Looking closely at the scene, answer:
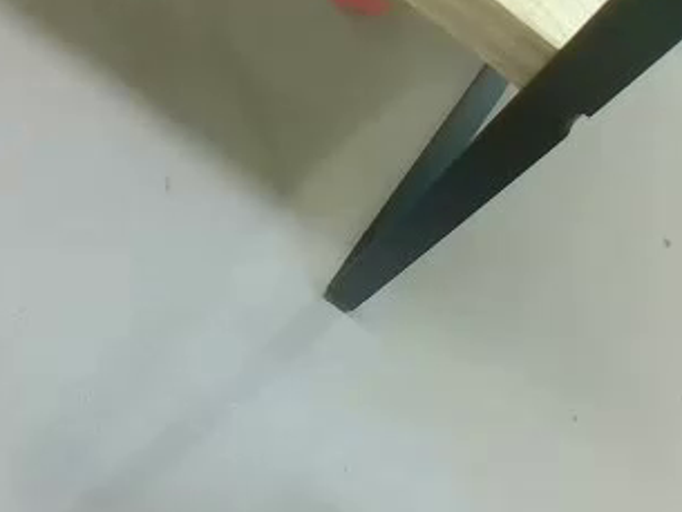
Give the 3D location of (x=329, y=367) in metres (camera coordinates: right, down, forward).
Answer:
(-0.003, 0.036, 0.262)

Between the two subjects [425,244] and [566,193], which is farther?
[566,193]

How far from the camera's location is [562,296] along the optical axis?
29.2cm

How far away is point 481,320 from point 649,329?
73 millimetres

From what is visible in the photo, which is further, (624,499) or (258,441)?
(624,499)

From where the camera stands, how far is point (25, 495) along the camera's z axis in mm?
227

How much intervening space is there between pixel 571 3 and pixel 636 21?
19 millimetres

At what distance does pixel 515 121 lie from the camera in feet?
0.45

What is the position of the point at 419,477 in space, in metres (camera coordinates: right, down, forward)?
(0.027, 0.073, 0.260)

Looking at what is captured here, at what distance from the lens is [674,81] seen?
34.0 cm

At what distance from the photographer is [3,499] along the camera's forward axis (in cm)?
22.5

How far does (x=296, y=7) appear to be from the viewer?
29.9cm

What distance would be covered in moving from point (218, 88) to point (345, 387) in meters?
0.11

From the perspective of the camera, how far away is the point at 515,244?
29.3 centimetres

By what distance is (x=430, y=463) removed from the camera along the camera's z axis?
0.861 ft

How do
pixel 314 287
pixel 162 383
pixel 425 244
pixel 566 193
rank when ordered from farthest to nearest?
pixel 566 193 > pixel 314 287 > pixel 162 383 > pixel 425 244

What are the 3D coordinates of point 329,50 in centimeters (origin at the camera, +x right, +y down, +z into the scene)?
(-0.3, -7.8, 29.7)

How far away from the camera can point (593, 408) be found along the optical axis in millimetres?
283

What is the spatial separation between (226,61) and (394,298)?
0.10 meters

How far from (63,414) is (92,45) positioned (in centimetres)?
13.2

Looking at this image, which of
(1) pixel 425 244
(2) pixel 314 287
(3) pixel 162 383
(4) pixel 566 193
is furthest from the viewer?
(4) pixel 566 193

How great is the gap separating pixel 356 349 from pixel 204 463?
63mm
